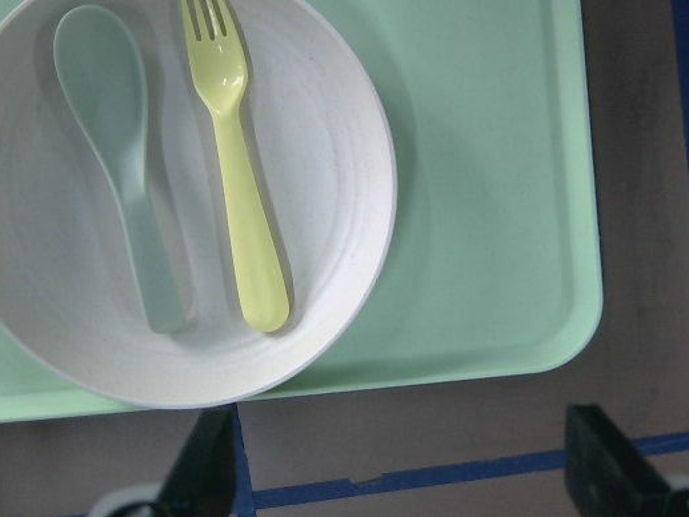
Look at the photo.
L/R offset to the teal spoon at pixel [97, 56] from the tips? 5.0 inches left
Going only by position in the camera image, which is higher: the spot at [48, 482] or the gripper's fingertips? The gripper's fingertips
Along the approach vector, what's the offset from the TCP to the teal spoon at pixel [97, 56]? About 5.0 inches
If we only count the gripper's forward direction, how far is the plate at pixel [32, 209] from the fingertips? About 5.2 inches
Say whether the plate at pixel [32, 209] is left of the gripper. Yes
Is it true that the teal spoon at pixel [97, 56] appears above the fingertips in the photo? Yes
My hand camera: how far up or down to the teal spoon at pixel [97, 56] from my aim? 4.4 inches up
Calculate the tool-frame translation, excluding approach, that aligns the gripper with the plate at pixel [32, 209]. 6.4 inches left, 1.6 inches up
